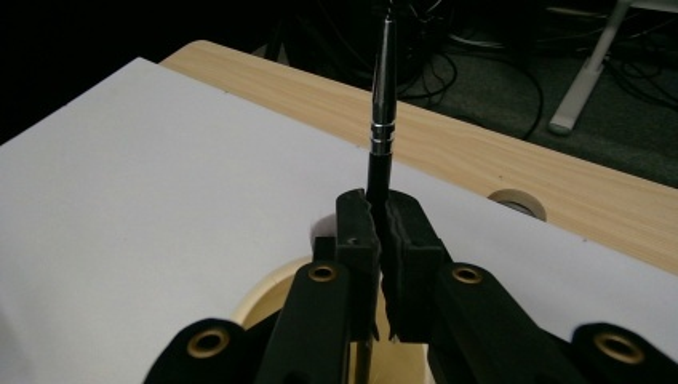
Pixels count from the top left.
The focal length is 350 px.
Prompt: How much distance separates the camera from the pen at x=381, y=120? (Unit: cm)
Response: 9.4 cm

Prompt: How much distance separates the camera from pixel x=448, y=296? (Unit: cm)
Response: 6.6 cm

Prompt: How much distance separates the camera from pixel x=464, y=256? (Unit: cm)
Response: 25.1 cm

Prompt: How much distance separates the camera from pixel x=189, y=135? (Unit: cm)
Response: 38.9 cm

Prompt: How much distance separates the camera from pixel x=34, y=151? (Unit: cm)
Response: 42.2 cm

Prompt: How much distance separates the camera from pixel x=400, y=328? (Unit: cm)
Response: 8.0 cm

